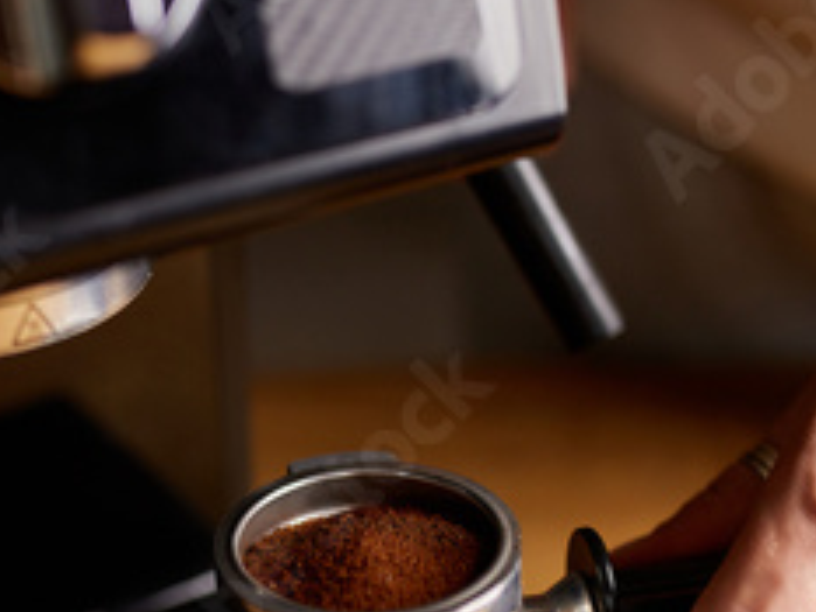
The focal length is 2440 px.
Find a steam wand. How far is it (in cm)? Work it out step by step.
Pixel: (548, 253)
Opposite edges: (495, 169), (604, 340)
Size in pixels = √((604 − 495)² + (340 − 169)²) = 203 px
True size ≈ 5.0 cm
Depth = focal length × true size ÷ size in pixels = 2440 × 5.0 ÷ 203 = 60.1 cm
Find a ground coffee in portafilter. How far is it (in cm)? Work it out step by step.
Pixel: (369, 557)
Opposite edges: (243, 564), (485, 554)
Size in pixels = √((485 − 243)² + (564 − 554)²) = 242 px
True size ≈ 5.5 cm
Depth = focal length × true size ÷ size in pixels = 2440 × 5.5 ÷ 242 = 55.5 cm
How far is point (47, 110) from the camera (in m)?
0.49
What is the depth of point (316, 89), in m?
0.51
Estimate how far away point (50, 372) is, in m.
0.67
